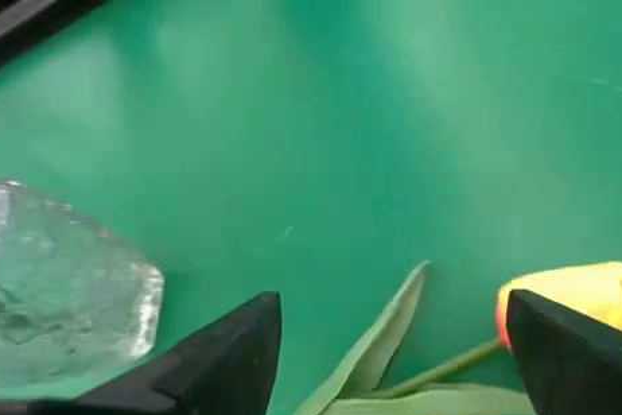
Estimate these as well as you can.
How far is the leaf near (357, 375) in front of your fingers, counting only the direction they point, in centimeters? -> 5.0 centimeters.
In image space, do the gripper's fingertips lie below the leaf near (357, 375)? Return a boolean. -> False.
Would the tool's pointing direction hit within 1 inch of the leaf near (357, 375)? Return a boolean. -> False
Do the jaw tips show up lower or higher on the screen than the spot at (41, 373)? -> Higher.
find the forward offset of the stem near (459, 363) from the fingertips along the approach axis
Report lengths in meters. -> 0.045 meters.
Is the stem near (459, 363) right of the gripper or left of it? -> Right.
